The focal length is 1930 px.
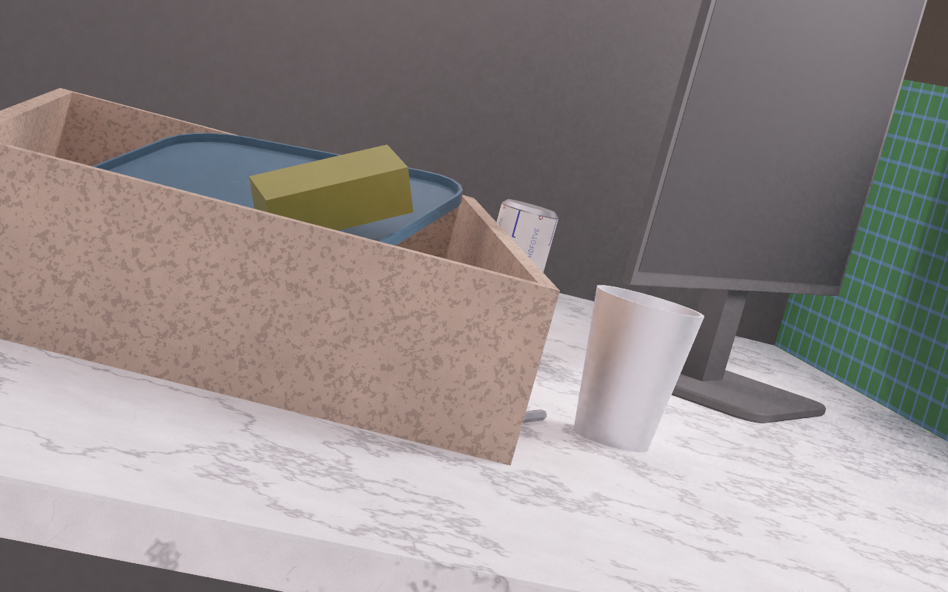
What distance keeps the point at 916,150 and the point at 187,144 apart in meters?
0.89

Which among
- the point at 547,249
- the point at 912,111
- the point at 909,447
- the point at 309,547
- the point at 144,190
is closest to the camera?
the point at 309,547

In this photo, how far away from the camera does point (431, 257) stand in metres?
1.25

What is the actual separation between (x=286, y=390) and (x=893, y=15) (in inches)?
38.74

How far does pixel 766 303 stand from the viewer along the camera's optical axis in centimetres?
241.8

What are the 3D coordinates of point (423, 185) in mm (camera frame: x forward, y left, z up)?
(1655, 43, 95)

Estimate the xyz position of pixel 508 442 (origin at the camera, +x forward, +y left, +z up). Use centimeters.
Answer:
(126.8, -2.3, -9.6)

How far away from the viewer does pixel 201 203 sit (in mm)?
1226

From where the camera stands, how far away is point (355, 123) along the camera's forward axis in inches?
88.90

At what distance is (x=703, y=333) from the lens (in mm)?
1848

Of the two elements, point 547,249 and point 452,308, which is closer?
point 452,308

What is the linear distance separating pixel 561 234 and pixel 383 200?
883 millimetres

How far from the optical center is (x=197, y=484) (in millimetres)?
1009

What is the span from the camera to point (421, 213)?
1.57 m

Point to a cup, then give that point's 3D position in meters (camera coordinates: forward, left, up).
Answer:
(632,365), at (1.421, -0.116, -0.051)

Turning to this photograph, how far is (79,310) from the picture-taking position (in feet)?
4.03

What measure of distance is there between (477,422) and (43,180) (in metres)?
0.32

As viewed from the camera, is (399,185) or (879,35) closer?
(399,185)
